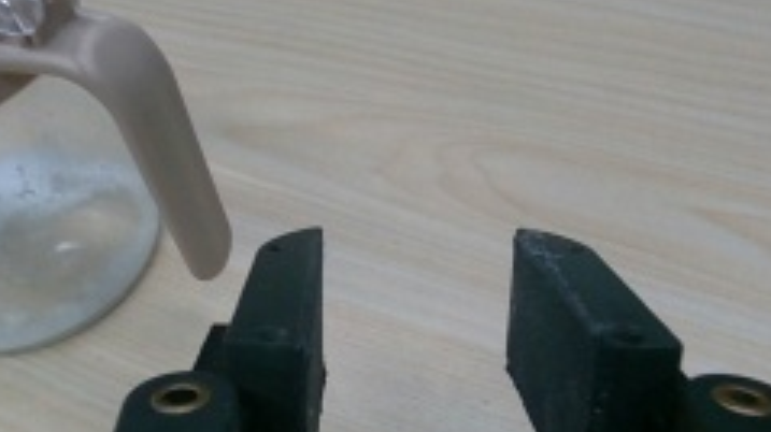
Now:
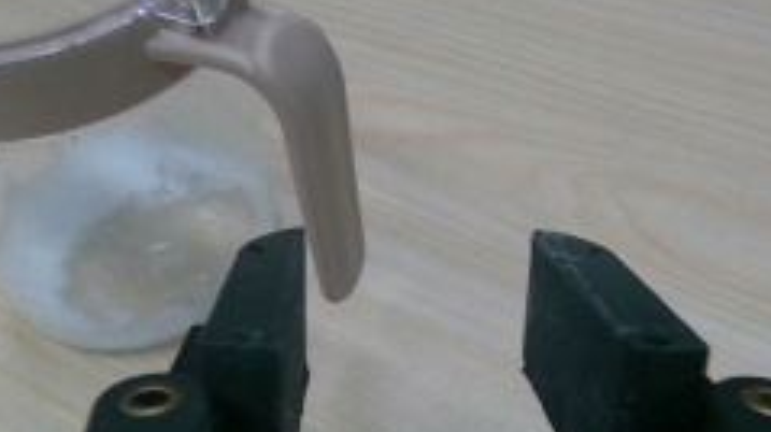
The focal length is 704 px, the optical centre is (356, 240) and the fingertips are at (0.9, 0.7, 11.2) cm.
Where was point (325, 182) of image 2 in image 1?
[169, 170]
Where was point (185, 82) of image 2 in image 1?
[29, 89]
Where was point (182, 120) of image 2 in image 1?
[35, 125]
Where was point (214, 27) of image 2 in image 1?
[40, 36]
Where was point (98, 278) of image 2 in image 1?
out of view
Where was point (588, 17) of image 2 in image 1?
[450, 0]
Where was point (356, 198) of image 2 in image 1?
[212, 183]
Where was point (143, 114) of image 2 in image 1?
out of view
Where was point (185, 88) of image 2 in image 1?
[31, 95]
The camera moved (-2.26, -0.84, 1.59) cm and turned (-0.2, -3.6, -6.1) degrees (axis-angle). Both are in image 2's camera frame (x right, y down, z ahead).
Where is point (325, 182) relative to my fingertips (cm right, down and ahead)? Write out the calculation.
In image 1: (169, 170)
Lens distortion: small
Without the rotation = (169, 170) rotated by (0.2, 3.6, 6.1) degrees = (224, 152)
Parallax in x = 224 − 325 = -101 px
Pixels from centre = 224 − 356 = -132 px
Depth = (focal length × move right − pixels from centre × move ahead) ÷ parallax = (704 × (-2.26) − (-132) × 1.59) ÷ (-101) = (-1591.04 − (-209.88)) ÷ (-101) = -1381.16 ÷ (-101) = 13.7 cm
Right of the camera = (x − centre x) × depth ÷ focal length = (325 − 356) × 13.7 ÷ 704 = -0.6 cm
Down from the camera = (y − centre y) × depth ÷ focal length = (182 − 240) × 13.7 ÷ 704 = -1.1 cm
Offset = (right, down, depth) − fingertips = (-0.6, -1.1, 13.7) − (0.9, 0.7, 11.2) = (-1.5, -1.8, 2.5) cm
If I closed now, would that point be between the fingertips? no
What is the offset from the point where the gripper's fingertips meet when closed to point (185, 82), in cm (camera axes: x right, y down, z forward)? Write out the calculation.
In image 1: (29, 89)
Lens distortion: small
Without the rotation = (29, 89) rotated by (0.2, 3.6, 6.1) degrees = (98, 60)
Parallax in x = 98 − 185 = -87 px
Pixels from centre = 98 − 356 = -258 px
Depth = (focal length × move right − pixels from centre × move ahead) ÷ parallax = (704 × (-2.26) − (-258) × 1.59) ÷ (-87) = (-1591.04 − (-410.22)) ÷ (-87) = -1180.82 ÷ (-87) = 13.6 cm
Right of the camera = (x − centre x) × depth ÷ focal length = (185 − 356) × 13.6 ÷ 704 = -3.3 cm
Down from the camera = (y − centre y) × depth ÷ focal length = (82 − 240) × 13.6 ÷ 704 = -3.1 cm
Offset = (right, down, depth) − fingertips = (-3.3, -3.1, 13.6) − (0.9, 0.7, 11.2) = (-4.2, -3.8, 2.4) cm
If I closed now, would that point be between the fingertips? no
